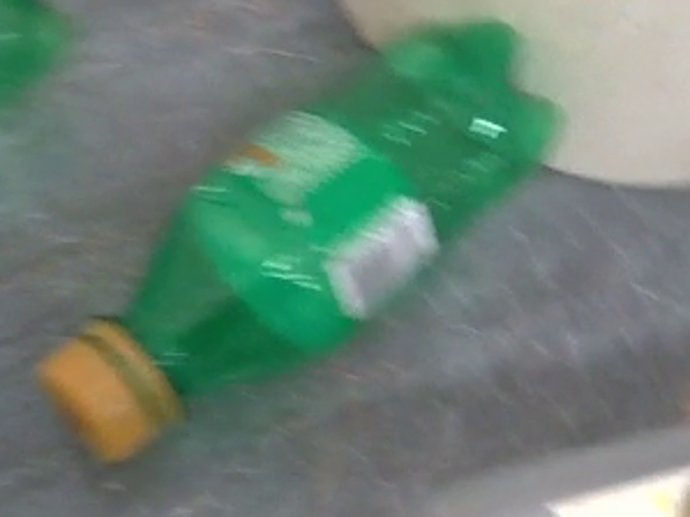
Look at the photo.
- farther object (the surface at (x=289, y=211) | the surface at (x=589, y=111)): surface at (x=589, y=111)
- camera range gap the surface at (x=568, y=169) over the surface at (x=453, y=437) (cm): 5
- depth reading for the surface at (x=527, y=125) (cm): 26
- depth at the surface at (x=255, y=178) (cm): 22
